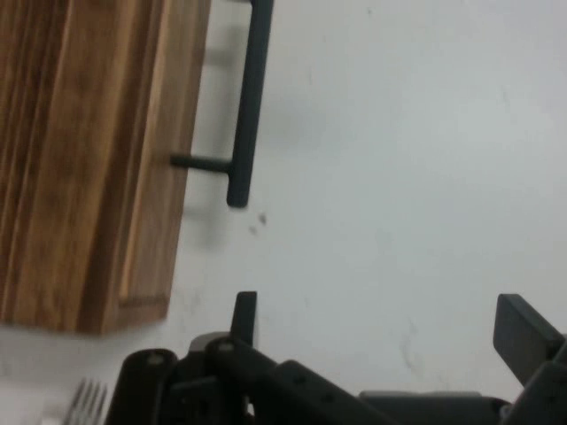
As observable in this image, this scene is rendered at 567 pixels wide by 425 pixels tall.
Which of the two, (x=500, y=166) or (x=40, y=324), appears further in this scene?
(x=500, y=166)

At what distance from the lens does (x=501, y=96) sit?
431 mm

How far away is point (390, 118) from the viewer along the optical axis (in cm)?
43.3

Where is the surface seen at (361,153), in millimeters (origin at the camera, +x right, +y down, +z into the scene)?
(63, -47, 431)

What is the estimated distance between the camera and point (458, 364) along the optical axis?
1.345 ft

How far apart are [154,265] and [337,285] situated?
0.143 meters

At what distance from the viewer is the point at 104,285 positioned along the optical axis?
0.968 feet

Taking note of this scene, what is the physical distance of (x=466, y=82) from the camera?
433mm

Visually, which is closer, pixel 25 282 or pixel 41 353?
pixel 25 282

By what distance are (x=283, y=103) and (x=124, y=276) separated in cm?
20.5

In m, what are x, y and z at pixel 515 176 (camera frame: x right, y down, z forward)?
(0.181, -0.028, 0.424)

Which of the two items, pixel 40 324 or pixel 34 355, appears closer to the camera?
pixel 40 324

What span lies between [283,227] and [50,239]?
182 mm

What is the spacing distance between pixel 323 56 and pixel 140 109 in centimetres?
18.8

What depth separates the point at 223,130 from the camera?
43.8 cm

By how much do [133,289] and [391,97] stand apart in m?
0.252

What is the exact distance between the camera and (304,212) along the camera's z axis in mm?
427

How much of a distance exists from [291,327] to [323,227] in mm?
82

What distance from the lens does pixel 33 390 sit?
41.5cm

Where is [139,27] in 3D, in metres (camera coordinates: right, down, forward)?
(-0.083, -0.106, 0.311)

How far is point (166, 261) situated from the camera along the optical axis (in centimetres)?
39.7
